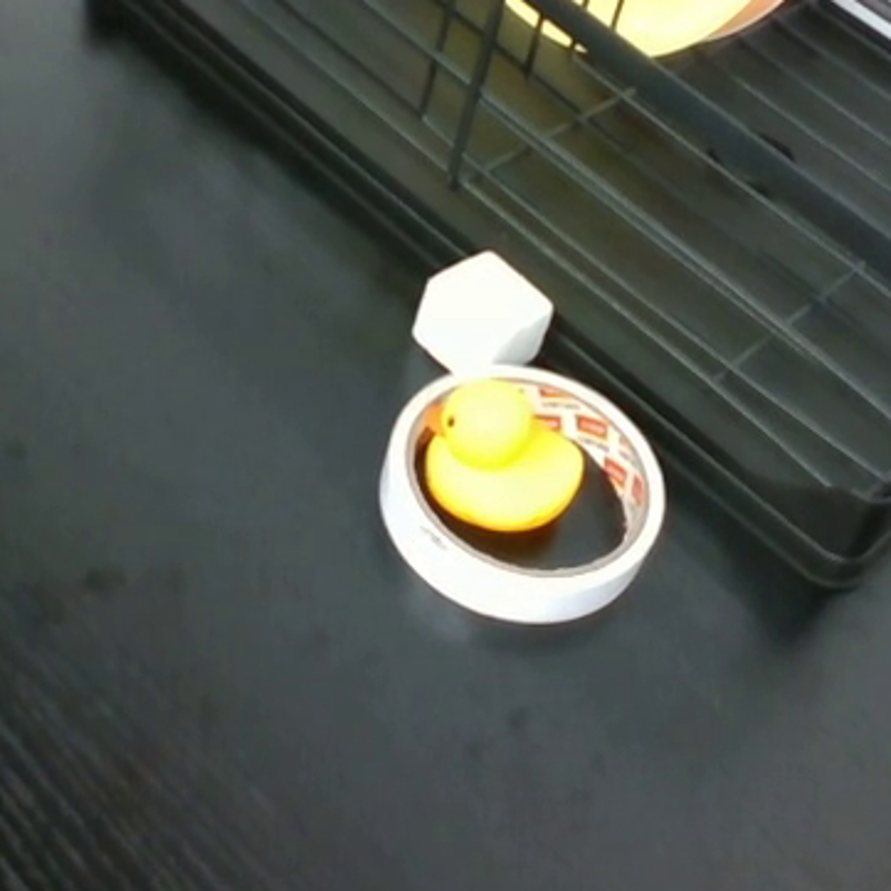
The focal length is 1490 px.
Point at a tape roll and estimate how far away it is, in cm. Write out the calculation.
Pixel: (497, 588)
Endpoints: (392, 430), (646, 557)
Apparent size = √((646 - 392)² + (557 - 430)²) = 284 px
Real size ≈ 8.9 cm
Distance = focal length · real size / apparent size = 1490 · 8.9 / 284 = 46.7 cm
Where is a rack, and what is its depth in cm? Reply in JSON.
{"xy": [766, 290], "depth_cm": 58.3}
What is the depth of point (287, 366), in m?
0.505
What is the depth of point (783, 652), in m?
0.476
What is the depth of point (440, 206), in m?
0.568
